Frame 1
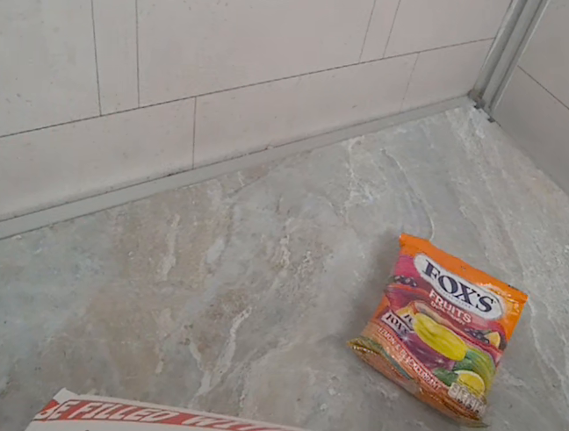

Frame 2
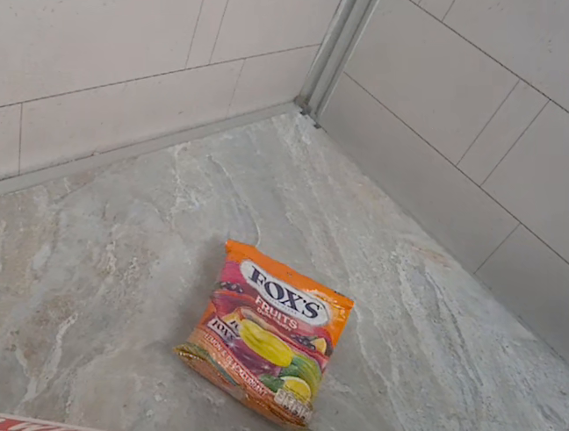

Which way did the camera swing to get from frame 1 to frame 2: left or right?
Right.

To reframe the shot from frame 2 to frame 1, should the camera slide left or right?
Left.

